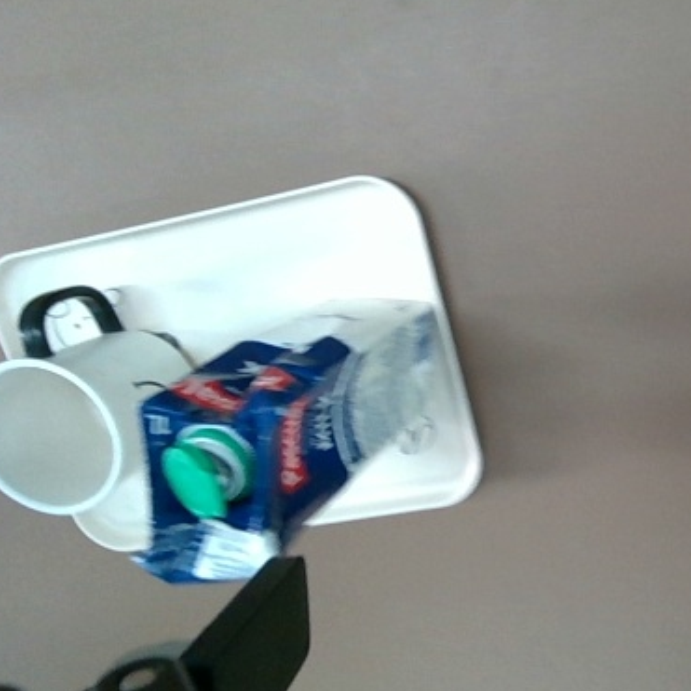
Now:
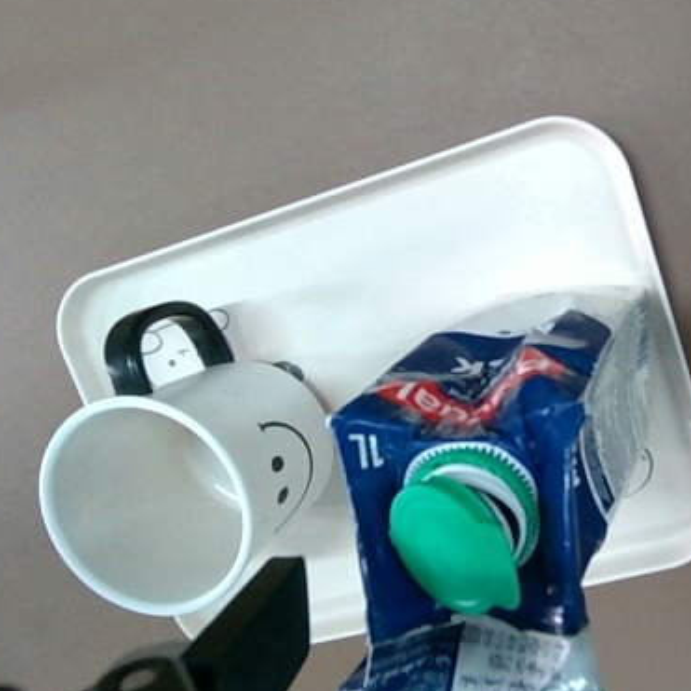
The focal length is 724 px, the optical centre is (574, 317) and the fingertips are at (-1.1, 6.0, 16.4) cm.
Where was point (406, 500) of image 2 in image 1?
[167, 455]
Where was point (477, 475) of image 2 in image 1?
[212, 444]
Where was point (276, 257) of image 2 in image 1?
[159, 255]
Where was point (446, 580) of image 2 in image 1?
[190, 499]
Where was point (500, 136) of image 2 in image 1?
[322, 187]
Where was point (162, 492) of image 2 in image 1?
[61, 428]
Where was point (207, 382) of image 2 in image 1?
[97, 349]
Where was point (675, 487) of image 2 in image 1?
[450, 448]
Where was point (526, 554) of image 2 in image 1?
[238, 489]
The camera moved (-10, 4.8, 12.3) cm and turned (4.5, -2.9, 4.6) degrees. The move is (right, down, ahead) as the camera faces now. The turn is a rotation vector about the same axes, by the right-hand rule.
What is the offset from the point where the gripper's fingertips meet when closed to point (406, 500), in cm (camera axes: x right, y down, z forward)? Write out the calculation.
In image 1: (167, 455)
Lens distortion: small
Without the rotation = (167, 455) rotated by (-4.5, 2.9, -4.6) degrees = (221, 541)
Shift in x = 221 - 406 = -185 px
Pixels from centre = 221 - 574 = -353 px
Depth = (focal length · move right - pixels from centre · move ahead) / shift = (724 · (-10) - (-353) · 12.3) / (-185) = (-7240 - (-4341.9)) / (-185) = -2898.1 / (-185) = 15.7 cm
Right of the camera = (x - centre x) · depth / focal length = (406 - 574) · 15.7 / 724 = -3.6 cm
Down from the camera = (y - centre y) · depth / focal length = (500 - 317) · 15.7 / 724 = 4.0 cm
Offset = (right, down, depth) - fingertips = (-3.6, 4.0, 15.7) - (-1.1, 6.0, 16.4) = (-2.5, -2.0, -0.7) cm
Between the fingers? no
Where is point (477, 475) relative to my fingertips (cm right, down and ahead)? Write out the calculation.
In image 1: (212, 444)
Lens distortion: small
Without the rotation = (212, 444) rotated by (-4.5, 2.9, -4.6) degrees = (264, 527)
Shift in x = 264 - 477 = -213 px
Pixels from centre = 264 - 574 = -310 px
Depth = (focal length · move right - pixels from centre · move ahead) / shift = (724 · (-10) - (-310) · 12.3) / (-213) = (-7240 - (-3813)) / (-213) = -3427 / (-213) = 16.1 cm
Right of the camera = (x - centre x) · depth / focal length = (477 - 574) · 16.1 / 724 = -2.2 cm
Down from the camera = (y - centre y) · depth / focal length = (475 - 317) · 16.1 / 724 = 3.5 cm
Offset = (right, down, depth) - fingertips = (-2.2, 3.5, 16.1) - (-1.1, 6.0, 16.4) = (-1.1, -2.5, -0.3) cm
Between the fingers? no
